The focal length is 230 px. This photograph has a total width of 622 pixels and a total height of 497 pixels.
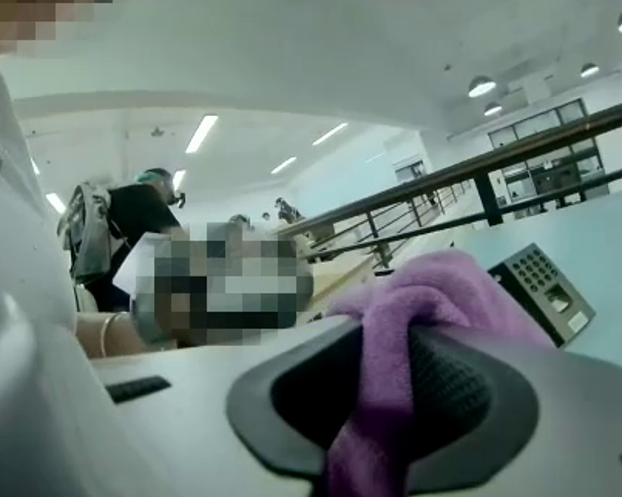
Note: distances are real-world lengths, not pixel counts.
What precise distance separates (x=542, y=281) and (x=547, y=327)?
62 mm

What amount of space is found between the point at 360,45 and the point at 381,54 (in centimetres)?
54.4

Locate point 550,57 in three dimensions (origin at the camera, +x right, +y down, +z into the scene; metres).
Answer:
(5.228, -4.246, 2.273)

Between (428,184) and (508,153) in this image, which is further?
(428,184)

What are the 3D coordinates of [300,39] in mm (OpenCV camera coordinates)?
(-278, -2244, 1997)

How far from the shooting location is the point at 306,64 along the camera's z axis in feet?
6.882

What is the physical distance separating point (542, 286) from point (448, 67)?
507.7cm

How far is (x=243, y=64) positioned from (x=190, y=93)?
57.3 centimetres

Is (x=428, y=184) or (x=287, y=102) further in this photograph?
(x=287, y=102)

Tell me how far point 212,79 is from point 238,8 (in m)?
0.908

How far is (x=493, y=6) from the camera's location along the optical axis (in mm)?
1563

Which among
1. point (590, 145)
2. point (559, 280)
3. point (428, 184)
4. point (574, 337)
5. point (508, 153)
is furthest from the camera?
point (590, 145)

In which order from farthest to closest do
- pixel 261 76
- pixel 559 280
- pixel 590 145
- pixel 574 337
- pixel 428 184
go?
pixel 590 145 > pixel 261 76 > pixel 428 184 > pixel 559 280 > pixel 574 337

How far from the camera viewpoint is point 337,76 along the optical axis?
237.1 centimetres

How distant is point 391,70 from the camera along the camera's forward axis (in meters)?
3.019

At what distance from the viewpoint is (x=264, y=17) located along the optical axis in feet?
5.702

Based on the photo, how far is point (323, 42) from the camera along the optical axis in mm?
2173

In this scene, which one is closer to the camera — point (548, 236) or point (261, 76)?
point (548, 236)

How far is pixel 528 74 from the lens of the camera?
2.947 m

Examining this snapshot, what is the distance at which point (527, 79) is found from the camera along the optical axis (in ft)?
9.906

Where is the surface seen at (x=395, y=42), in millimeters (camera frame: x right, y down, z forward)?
(1122, -3174, 2556)

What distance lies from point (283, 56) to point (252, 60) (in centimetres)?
38.8

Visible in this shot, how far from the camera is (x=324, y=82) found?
2279 mm
